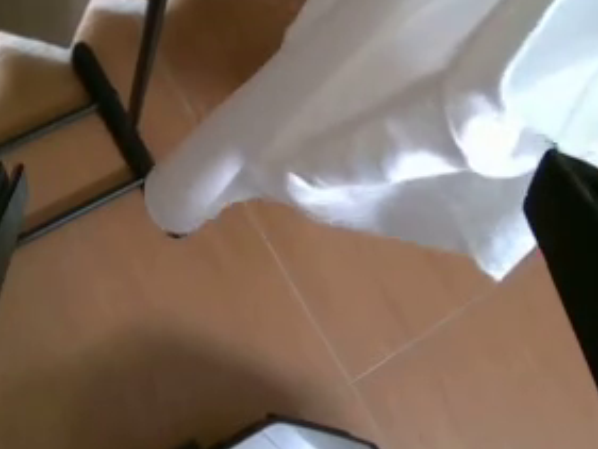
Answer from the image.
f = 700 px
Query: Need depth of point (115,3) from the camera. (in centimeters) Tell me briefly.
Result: The estimated depth of point (115,3) from the camera is 130.1 cm.
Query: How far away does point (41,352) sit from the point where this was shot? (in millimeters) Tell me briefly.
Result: The z-distance from the camera to point (41,352) is 1136 mm.
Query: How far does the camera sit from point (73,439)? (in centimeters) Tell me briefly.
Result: Along the camera's viewing axis, point (73,439) is 112.0 cm out.
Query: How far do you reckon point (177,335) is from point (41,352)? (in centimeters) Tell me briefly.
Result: Measured in 3D, the distance from point (177,335) to point (41,352) is 23.2 cm.
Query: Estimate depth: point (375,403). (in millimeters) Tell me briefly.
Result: Seen from the camera, point (375,403) lies at a depth of 1295 mm.
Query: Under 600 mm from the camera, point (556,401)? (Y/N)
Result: N.
